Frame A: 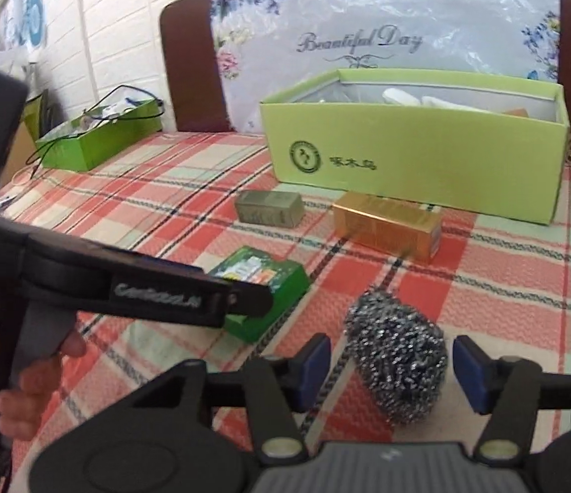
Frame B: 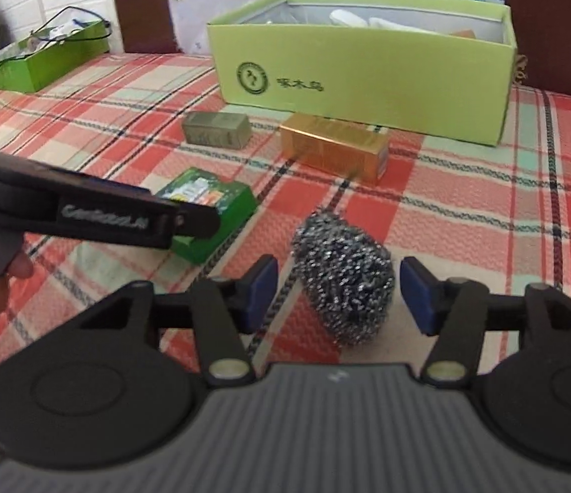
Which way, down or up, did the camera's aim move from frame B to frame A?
up

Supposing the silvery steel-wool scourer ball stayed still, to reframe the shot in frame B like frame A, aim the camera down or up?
up

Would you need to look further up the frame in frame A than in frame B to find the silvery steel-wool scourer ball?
no

